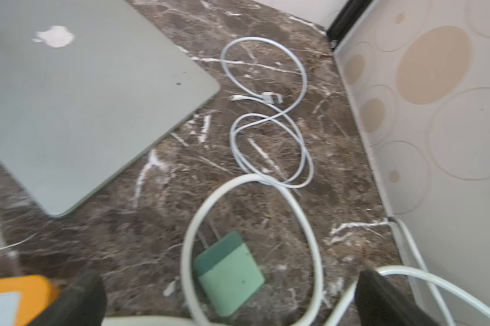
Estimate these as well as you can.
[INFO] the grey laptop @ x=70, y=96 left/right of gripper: left
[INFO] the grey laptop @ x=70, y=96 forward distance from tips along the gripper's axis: 17.2 centimetres
